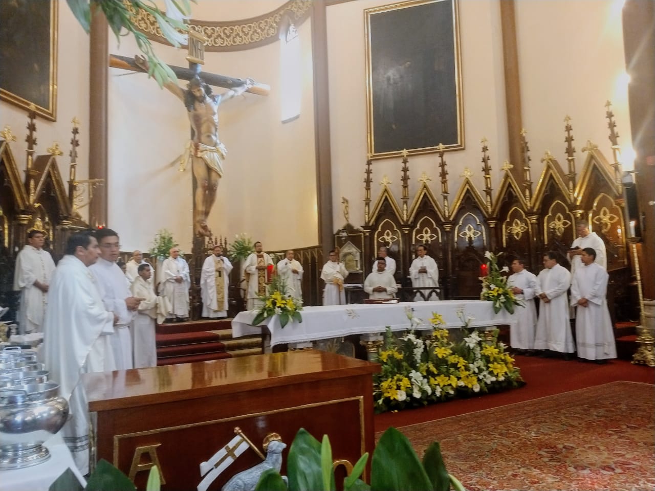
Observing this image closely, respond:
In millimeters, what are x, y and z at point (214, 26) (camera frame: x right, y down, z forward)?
(-3244, -6303, 14250)

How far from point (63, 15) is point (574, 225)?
10841 mm

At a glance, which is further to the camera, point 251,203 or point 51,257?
point 251,203

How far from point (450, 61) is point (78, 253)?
10064 millimetres

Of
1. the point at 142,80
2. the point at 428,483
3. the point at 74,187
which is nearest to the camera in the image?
the point at 428,483

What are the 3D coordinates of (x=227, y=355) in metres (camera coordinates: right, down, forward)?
(-1.57, 1.73, 7.79)

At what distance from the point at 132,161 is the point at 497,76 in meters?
8.98

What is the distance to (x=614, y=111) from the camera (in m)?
9.41

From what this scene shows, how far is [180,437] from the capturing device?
1877 mm

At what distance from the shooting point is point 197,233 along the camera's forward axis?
36.6 ft

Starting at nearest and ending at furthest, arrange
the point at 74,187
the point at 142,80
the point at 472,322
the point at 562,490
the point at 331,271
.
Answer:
the point at 562,490 < the point at 472,322 < the point at 74,187 < the point at 331,271 < the point at 142,80

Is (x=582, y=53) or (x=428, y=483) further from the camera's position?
(x=582, y=53)

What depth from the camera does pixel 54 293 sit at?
11.8ft

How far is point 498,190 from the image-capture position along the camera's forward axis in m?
10.4

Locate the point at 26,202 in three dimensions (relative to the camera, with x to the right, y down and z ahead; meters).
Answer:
(-4.53, -0.65, 7.46)

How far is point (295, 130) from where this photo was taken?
1333 centimetres

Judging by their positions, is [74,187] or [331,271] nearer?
[74,187]

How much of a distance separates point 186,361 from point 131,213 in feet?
19.9

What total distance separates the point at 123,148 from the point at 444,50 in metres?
8.09

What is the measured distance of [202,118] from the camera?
11.6 meters

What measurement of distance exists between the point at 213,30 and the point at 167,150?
388 centimetres

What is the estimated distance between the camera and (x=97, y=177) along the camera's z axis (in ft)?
35.2

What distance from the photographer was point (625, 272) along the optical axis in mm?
8391
